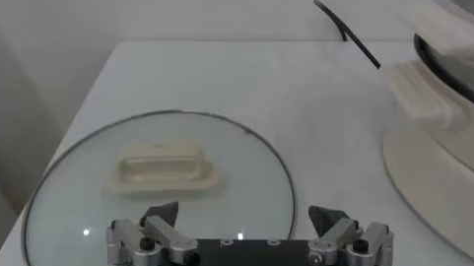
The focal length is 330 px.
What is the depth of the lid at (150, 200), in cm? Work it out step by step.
True size ≈ 28.5 cm
Edge pixels: (24, 255), (272, 149)
Size in the image = √((272 − 24)² + (255 − 149)²) = 270 px
Distance = focal length × true size / size in the image = 330 × 28.5 / 270 = 34.8 cm
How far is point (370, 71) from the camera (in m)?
0.56
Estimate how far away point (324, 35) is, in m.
0.64
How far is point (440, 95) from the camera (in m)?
0.28
